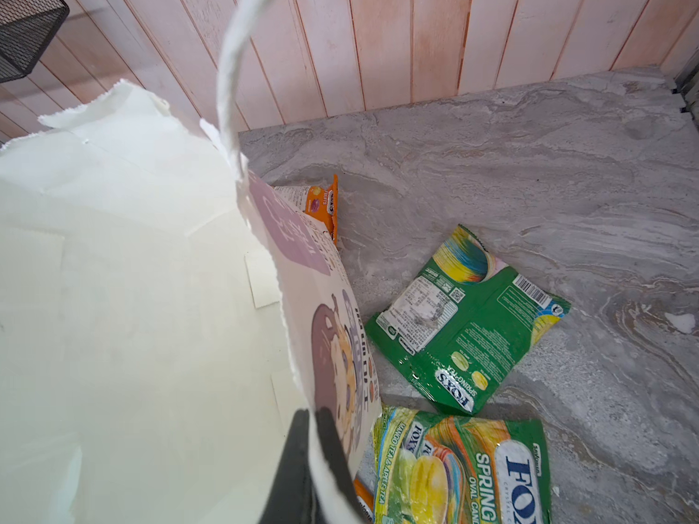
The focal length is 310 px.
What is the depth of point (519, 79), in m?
0.436
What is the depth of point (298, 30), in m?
0.422
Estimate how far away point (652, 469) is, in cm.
26.9
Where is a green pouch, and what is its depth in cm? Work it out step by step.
Pixel: (470, 316)
Edge pixels: (409, 381), (512, 267)
Apparent span = √((512 − 409)² + (381 − 267)²) = 154 px
True span ≈ 16.0 cm
Distance = focal length × true span ÷ apparent span = 310 × 16.0 ÷ 154 = 32.2 cm
